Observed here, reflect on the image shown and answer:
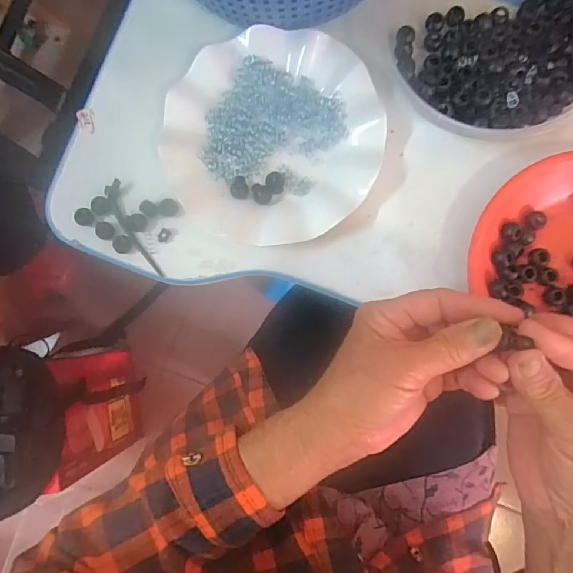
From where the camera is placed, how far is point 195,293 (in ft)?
3.369

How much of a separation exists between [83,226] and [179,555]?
27.2cm

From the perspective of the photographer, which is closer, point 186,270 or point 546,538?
point 546,538

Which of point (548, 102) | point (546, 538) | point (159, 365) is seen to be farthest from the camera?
point (159, 365)

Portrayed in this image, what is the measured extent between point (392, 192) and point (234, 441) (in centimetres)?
24.1

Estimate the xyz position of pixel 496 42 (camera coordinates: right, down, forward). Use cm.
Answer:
(17.6, -20.5, 36.9)

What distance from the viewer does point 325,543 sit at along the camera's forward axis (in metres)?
0.330

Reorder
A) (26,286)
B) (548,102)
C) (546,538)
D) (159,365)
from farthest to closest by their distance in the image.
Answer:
(159,365)
(26,286)
(548,102)
(546,538)

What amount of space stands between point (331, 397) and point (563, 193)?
10.48 inches

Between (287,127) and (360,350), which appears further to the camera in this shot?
(287,127)

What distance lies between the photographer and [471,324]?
0.851 ft

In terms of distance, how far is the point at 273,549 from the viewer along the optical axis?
344mm

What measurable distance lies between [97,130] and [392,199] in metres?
0.274

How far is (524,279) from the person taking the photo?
35.2 cm

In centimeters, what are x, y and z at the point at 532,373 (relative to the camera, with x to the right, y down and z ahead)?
(13.8, 4.9, 24.7)

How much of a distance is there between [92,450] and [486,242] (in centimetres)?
73.4

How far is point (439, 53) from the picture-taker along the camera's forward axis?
1.237 feet

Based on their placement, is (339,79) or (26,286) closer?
(339,79)

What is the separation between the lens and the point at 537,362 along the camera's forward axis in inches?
9.71

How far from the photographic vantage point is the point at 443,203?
1.233 feet

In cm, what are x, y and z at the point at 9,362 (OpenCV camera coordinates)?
(-41.8, 11.5, 66.3)

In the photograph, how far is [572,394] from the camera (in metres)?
0.249

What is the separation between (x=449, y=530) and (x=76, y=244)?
0.411m
